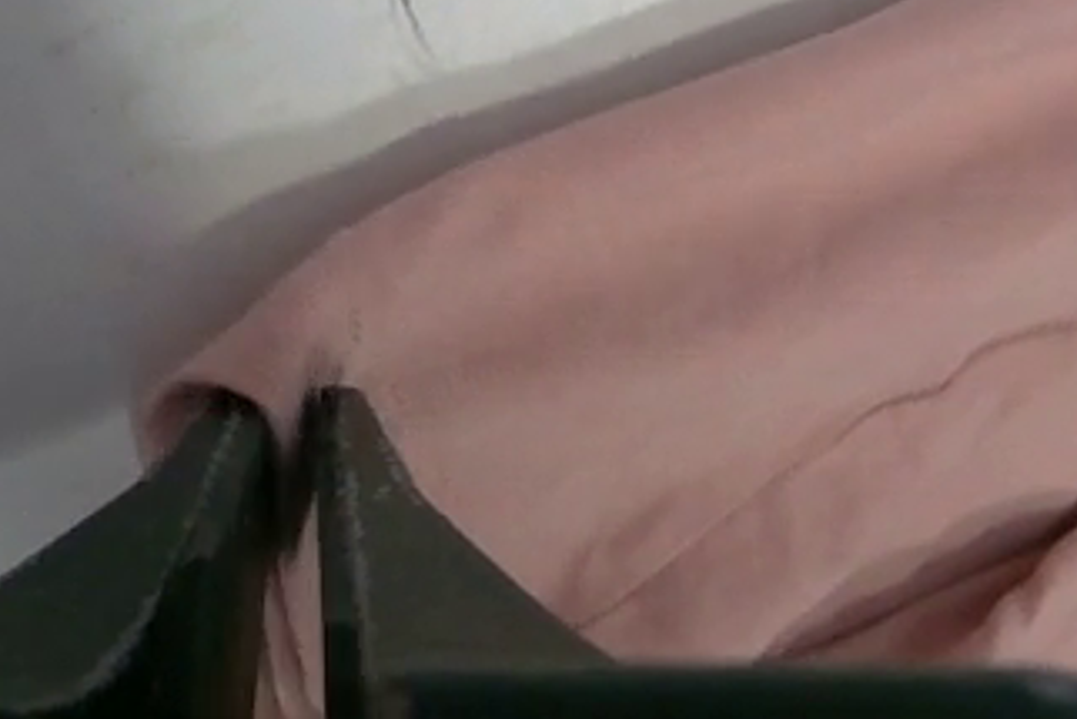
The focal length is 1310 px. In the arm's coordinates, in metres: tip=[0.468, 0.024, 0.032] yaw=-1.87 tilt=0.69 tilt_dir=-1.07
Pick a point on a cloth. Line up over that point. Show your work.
Cloth: pixel (971, 329)
Going straight down, the gripper lands at: (260, 379)
Gap right in the picture ≈ 0.142 m
Gap up in the picture ≈ -0.028 m (measured parallel to the ground, though from here the point appears above the landing spot)
Picture right, in the arm's axes = (cos(yaw), sin(yaw)) = (cos(-1.87), sin(-1.87)) = (-0.295, -0.956)
Picture up, in the arm's axes = (-sin(yaw), cos(yaw)) = (0.956, -0.295)
Move = gap right × picture right + gap up × picture up = 0.142 × (-0.295, -0.956) + (-0.028) × (0.956, -0.295) = (-0.069, -0.127) m
Goal = tip + move = (0.468, 0.024) + (-0.069, -0.127) = (0.399, -0.103) m
Distance to move = √((-0.069)² + (-0.127)²) = 0.145 m
Lined up already (within 0.02 m)? 0.145 ≥ 0.02, so no
